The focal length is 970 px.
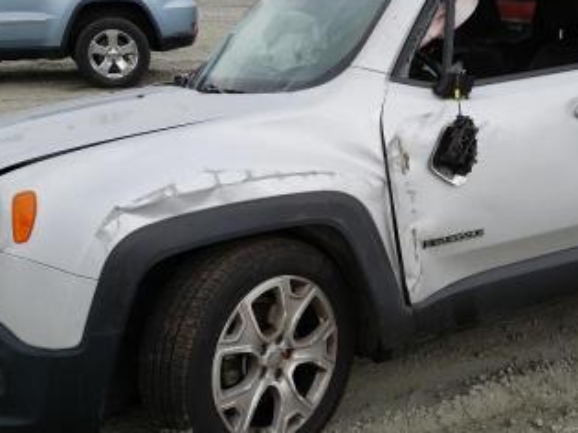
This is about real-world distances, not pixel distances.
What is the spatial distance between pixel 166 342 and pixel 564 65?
5.79 feet

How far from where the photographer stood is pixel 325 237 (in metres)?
3.08

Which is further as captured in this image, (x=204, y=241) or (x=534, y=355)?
(x=534, y=355)

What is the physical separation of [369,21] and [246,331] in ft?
3.83

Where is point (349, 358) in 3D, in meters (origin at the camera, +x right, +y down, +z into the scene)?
(0.20, 0.47, 3.22)

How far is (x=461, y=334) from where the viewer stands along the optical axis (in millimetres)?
4197

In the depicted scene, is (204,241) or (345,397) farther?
(345,397)

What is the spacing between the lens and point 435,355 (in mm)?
4021

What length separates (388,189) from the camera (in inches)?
123

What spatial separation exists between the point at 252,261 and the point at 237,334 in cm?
23

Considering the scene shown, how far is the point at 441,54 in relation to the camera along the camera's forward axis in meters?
3.31

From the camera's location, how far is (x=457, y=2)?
3.38 meters

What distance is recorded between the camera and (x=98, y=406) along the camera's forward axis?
291cm

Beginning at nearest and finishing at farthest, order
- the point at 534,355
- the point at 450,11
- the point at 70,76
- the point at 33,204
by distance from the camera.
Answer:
the point at 33,204
the point at 450,11
the point at 534,355
the point at 70,76

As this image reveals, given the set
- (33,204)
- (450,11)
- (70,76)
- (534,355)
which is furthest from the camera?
(70,76)

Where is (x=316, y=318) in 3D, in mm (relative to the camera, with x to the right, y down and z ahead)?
(91, 332, 3154)

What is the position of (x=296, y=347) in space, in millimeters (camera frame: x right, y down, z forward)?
(26, 419, 3103)

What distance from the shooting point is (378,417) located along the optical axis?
353 cm

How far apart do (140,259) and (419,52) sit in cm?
120

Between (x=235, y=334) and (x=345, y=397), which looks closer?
(x=235, y=334)

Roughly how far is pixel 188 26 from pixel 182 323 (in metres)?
8.65

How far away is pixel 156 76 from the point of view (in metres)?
12.0

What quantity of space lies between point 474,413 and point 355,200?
1032 mm
